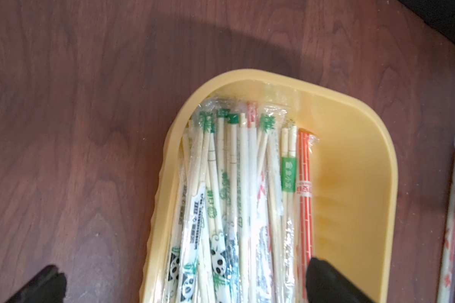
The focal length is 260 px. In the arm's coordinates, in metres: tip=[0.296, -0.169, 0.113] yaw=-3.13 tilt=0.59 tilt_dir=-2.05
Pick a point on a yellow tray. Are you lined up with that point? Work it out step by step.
Yellow tray: at (353, 160)
Where the gripper would land: (150, 200)
Error right in the picture ≈ 0.152 m
Error up in the picture ≈ 0.025 m
Picture right, in the arm's axes = (cos(yaw), sin(yaw)) = (cos(-3.13), sin(-3.13)) = (-1.000, -0.012)
Picture up, in the arm's axes = (-sin(yaw), cos(yaw)) = (0.012, -1.000)
Move = error right × picture right + error up × picture up = 0.152 × (-1.000, -0.012) + 0.025 × (0.012, -1.000) = (-0.152, -0.027) m
Target = tip + move = (0.296, -0.169) + (-0.152, -0.027) = (0.144, -0.196) m
Length of the move = √((-0.152)² + (-0.027)²) = 0.154 m
Lined up (within 0.02 m)? 0.154 ≥ 0.02, so no
